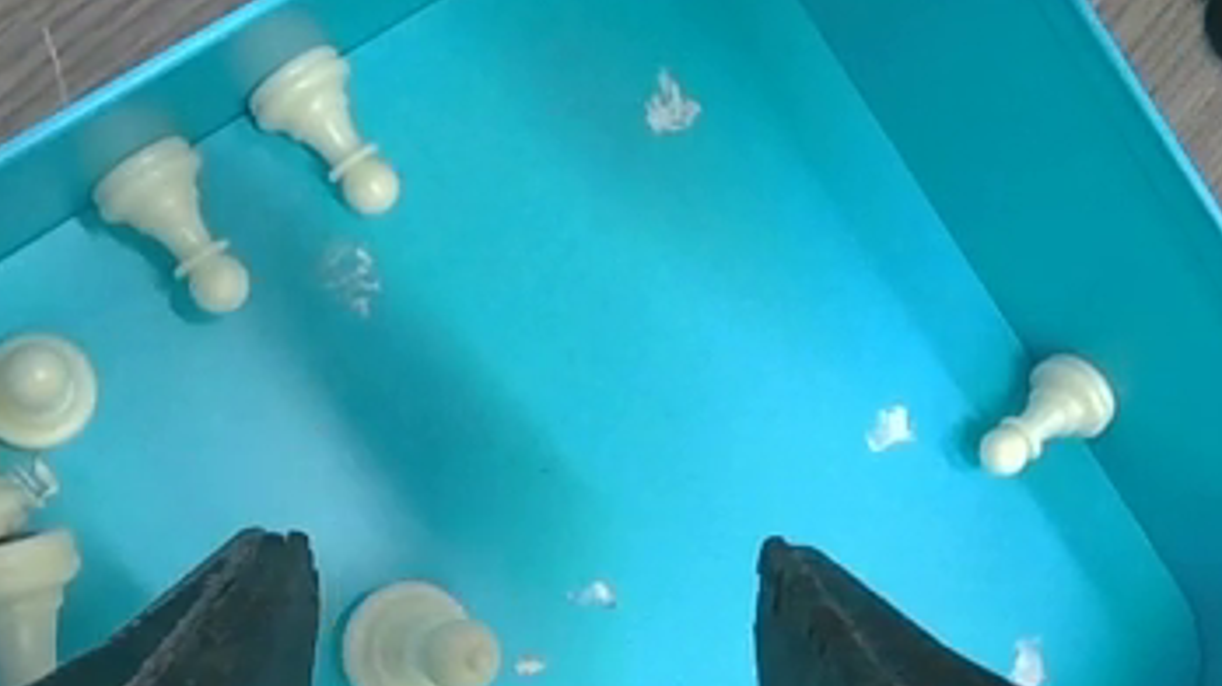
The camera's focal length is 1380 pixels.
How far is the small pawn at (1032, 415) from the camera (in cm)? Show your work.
True span ≈ 2.4 cm
Opposite edges: (982, 441), (1104, 380)
Span in the image = √((1104 - 982)² + (441 - 380)²) = 136 px
Distance = focal length · true span / span in the image = 1380 · 2.4 / 136 = 24.4 cm
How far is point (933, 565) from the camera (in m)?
0.239
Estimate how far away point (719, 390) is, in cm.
22.9
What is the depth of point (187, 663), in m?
0.105
